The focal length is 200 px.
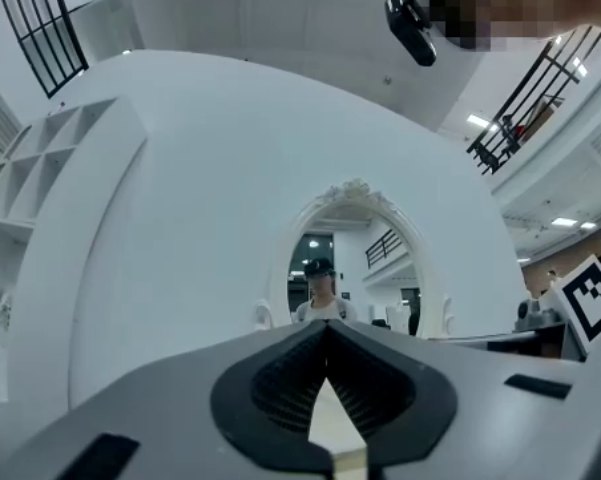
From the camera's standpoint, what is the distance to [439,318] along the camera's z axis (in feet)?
1.768

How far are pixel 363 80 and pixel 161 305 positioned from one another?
471.7 cm

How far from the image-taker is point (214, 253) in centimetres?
62.1

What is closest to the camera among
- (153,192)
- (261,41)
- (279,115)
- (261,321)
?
(261,321)

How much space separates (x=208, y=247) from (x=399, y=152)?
0.941 meters

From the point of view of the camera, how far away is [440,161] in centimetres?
88.1

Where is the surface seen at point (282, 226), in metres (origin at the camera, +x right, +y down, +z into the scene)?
(-0.060, -0.044, 0.665)

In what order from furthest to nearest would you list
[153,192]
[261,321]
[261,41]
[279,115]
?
[261,41]
[279,115]
[153,192]
[261,321]

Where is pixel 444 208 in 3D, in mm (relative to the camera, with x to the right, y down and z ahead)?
(634, -131, 747)

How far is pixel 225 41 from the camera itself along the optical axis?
9.429 ft

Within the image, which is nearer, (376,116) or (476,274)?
(476,274)

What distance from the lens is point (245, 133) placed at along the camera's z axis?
2.751 ft

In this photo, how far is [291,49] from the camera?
2991 millimetres

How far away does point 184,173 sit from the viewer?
0.732 meters

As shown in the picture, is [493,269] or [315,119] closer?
[493,269]

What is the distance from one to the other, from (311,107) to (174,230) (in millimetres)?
904

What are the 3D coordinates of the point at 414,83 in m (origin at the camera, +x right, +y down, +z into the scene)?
(2.259, -3.163, 2.957)

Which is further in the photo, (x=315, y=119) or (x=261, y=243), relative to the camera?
(x=315, y=119)

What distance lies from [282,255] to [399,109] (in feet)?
15.541

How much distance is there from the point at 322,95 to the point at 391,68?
3507 mm

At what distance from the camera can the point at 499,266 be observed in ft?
2.167

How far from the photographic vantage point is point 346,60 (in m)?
2.991

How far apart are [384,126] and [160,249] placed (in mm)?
1187
